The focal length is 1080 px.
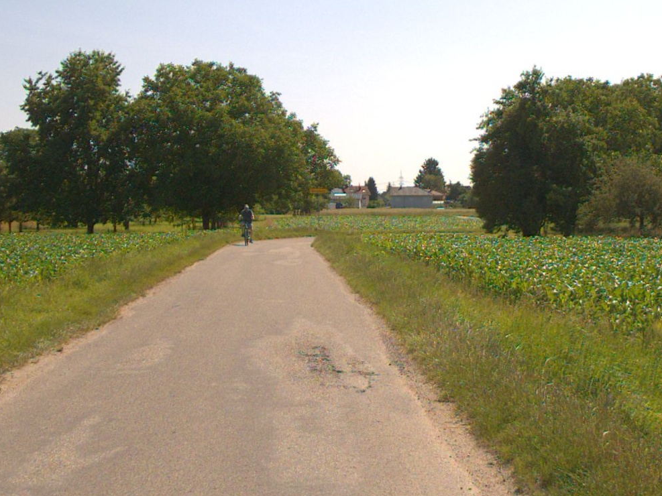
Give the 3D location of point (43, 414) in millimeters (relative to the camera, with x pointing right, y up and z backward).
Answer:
(-2121, -1171, -8077)

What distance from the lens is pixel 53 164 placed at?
3062 inches

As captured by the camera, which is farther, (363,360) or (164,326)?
(164,326)

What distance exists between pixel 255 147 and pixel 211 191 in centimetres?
456

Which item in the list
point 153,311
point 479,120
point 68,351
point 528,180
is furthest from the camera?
point 479,120

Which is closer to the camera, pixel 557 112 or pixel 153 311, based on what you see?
pixel 153 311

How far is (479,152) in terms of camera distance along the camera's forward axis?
227ft

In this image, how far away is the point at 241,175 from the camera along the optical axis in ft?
251

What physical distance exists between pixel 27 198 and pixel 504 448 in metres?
75.9

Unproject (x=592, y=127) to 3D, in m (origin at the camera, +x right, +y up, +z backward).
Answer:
(16.37, 7.20, -67.40)

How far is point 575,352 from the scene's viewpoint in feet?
28.1

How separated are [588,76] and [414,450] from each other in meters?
68.9

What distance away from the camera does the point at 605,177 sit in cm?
6205

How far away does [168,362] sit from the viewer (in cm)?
1055

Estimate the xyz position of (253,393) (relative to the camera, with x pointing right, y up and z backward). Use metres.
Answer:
(-0.61, -1.10, -8.65)

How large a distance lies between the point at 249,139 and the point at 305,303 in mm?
59832

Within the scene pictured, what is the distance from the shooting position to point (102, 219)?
3139 inches

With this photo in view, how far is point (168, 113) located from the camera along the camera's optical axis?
75965 mm

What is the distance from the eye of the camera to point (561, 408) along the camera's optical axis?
21.3 feet

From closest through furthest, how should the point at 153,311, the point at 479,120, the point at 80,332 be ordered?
1. the point at 80,332
2. the point at 153,311
3. the point at 479,120

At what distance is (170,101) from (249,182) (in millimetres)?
8274

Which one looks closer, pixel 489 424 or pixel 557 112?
pixel 489 424

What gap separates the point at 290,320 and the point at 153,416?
6380 mm
